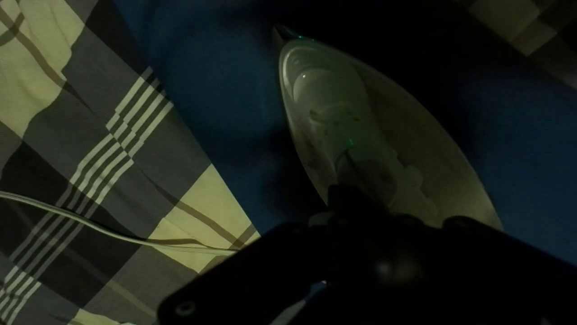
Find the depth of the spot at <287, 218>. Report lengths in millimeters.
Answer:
329 millimeters
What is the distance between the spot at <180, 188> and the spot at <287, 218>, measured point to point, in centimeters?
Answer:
11.1 centimeters
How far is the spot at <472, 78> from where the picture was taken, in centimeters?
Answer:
26.7 centimeters
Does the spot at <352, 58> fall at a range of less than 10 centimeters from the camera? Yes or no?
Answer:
No
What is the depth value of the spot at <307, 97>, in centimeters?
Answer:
19.3 centimeters
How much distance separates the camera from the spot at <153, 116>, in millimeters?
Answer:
307 millimeters
